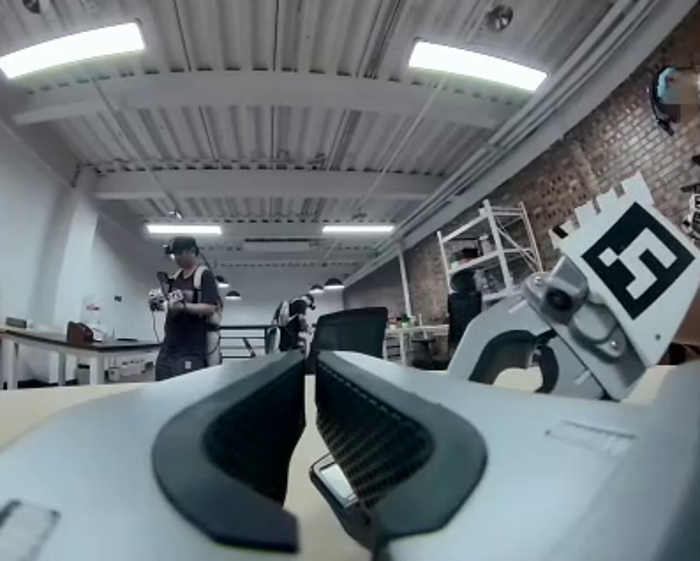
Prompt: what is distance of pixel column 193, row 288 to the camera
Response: Roughly 1.64 m.

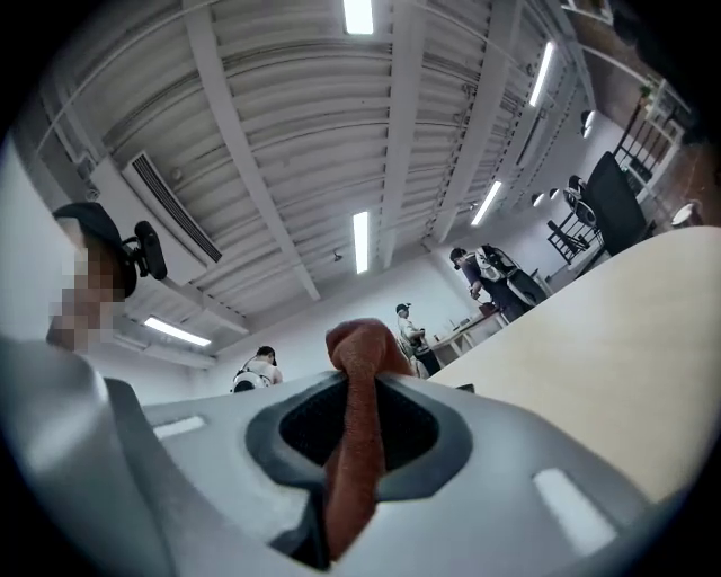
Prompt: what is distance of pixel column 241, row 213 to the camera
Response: Roughly 1.75 m.

